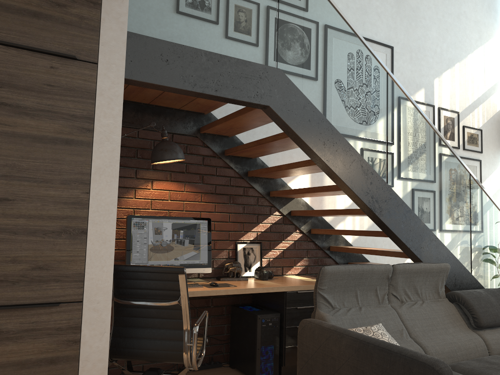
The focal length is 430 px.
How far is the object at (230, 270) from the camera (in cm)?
379.9
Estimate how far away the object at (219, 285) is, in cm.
342.4
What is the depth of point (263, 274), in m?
3.861
